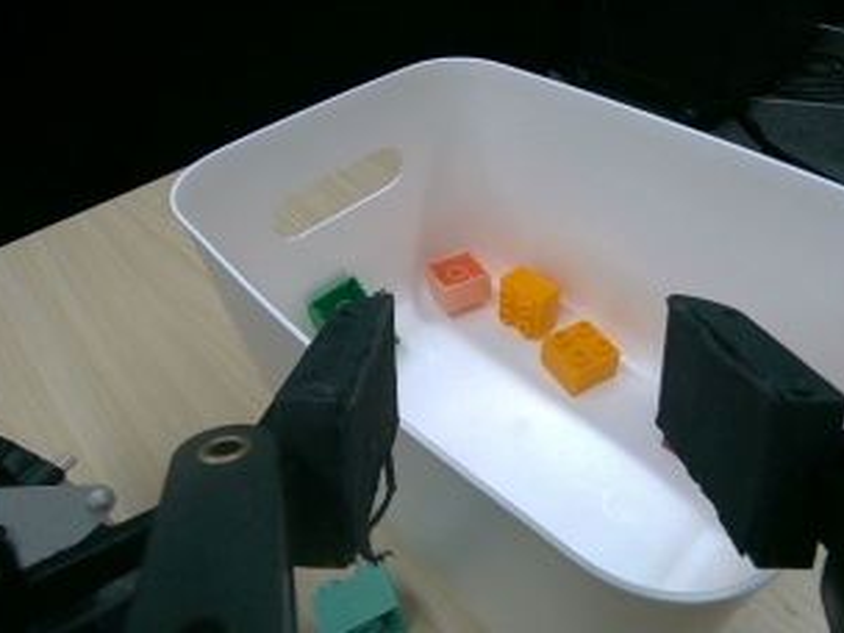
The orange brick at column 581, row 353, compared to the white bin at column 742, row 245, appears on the left side in the image.
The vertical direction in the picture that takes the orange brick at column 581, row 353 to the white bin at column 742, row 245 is up.
